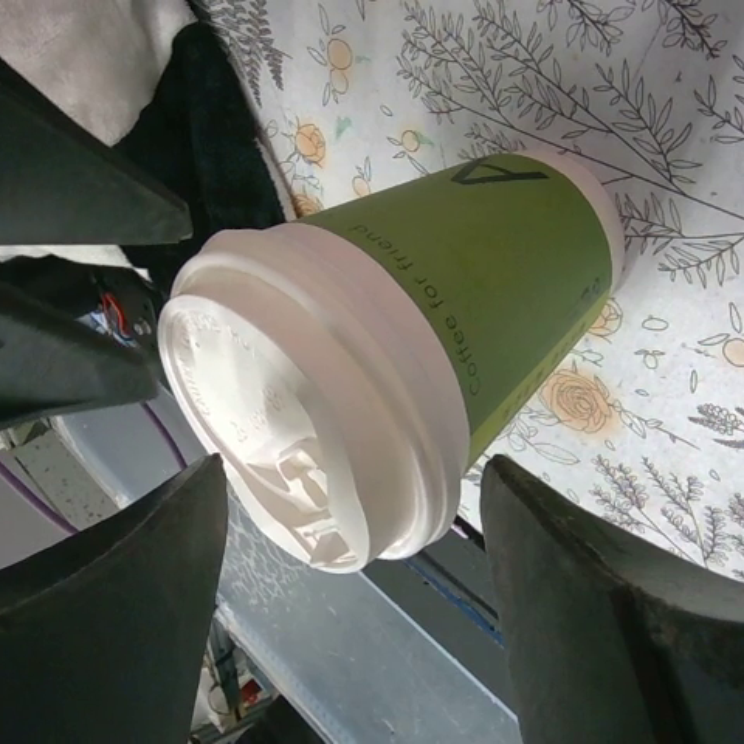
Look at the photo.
Question: Compute the lateral displacement of the round embossed white plastic lid seen at (310, 378) from the center of the fingertips. Answer in a sentence.
Answer: It comes to 0.8 centimetres left.

